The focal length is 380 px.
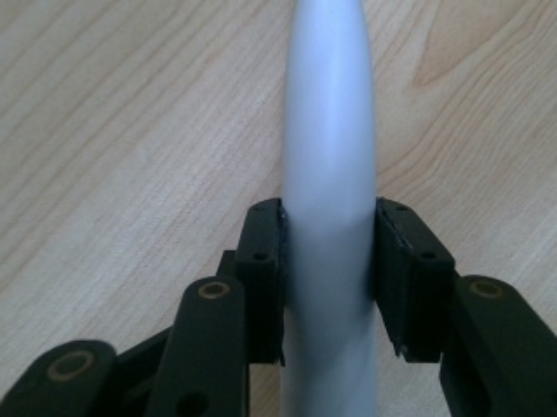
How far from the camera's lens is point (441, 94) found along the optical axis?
4.92 inches

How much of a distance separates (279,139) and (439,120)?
0.177 feet

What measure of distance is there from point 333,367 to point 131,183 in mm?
82

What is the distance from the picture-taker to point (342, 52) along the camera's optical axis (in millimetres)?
90

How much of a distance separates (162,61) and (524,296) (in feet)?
0.468

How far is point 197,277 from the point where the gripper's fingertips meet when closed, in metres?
0.041

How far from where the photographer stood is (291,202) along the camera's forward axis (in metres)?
0.093

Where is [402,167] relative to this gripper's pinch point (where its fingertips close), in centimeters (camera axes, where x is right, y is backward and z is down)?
(2.9, -1.1, -2.1)

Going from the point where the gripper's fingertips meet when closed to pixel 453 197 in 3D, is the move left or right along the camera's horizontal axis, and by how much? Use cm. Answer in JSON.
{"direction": "right", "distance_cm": 4.6}

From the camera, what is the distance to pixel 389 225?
86 millimetres

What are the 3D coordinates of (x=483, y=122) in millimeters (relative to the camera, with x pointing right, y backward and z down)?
(69, -125, -29)

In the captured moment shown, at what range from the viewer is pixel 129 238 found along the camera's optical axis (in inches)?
4.75

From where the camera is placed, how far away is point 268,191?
122 millimetres

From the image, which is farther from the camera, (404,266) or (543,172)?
(543,172)

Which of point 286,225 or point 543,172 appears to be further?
point 543,172

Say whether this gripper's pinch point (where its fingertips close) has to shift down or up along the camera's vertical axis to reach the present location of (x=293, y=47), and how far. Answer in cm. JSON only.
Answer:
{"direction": "up", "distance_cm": 4.8}

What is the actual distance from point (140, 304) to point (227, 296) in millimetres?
64

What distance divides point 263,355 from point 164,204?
0.063m

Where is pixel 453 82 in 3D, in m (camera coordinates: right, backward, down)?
(0.059, -0.125, -0.042)

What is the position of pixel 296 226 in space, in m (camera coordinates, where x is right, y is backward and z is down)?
(0.004, -0.092, 0.004)

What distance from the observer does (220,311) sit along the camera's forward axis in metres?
0.065

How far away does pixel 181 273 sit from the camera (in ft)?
0.397

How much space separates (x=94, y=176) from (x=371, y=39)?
0.330 feet

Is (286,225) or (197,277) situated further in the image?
(197,277)

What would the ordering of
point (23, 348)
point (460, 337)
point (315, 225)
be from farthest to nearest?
point (23, 348), point (315, 225), point (460, 337)

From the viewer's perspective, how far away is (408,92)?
4.91 inches

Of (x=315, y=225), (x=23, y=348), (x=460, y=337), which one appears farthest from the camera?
(x=23, y=348)
